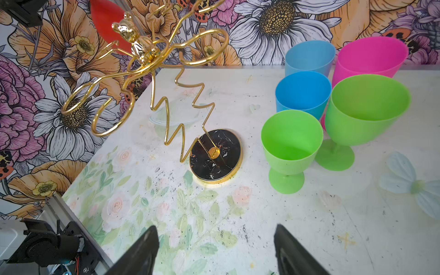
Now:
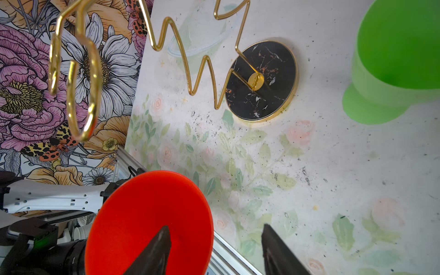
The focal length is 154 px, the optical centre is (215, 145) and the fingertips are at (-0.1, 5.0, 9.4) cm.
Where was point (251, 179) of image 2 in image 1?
[200, 236]
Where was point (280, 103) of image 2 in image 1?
[229, 171]
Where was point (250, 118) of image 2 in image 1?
[206, 178]
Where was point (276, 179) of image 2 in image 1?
[222, 236]
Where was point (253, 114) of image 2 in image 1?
[209, 176]
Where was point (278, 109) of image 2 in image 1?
[227, 175]
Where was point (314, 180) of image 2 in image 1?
[251, 237]
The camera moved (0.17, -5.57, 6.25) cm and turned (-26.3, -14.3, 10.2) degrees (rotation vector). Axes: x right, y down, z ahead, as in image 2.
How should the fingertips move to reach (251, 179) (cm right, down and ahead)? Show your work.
Match in image 1: (200, 236)
Lens distortion: small, but non-square pixels can throw off triangulation
Depth ≈ 34.1 cm
Right of the camera ≈ 8.0 cm
Down from the camera ≈ 7.1 cm
From the fingertips = (right, down, depth) − fingertips = (8.0, 7.1, 34.1) − (-0.1, 5.0, 9.4) = (8.1, 2.1, 24.7) cm
Between the fingers? no
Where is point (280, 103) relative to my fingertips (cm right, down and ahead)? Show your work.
Match in image 1: (229, 171)
Lens distortion: small, but non-square pixels can throw off triangulation
Depth ≈ 29.1 cm
Right of the camera ≈ 12.3 cm
Down from the camera ≈ -7.3 cm
From the fingertips = (right, down, depth) − fingertips = (12.3, -7.3, 29.1) − (-0.1, 5.0, 9.4) = (12.4, -12.3, 19.7) cm
Between the fingers? no
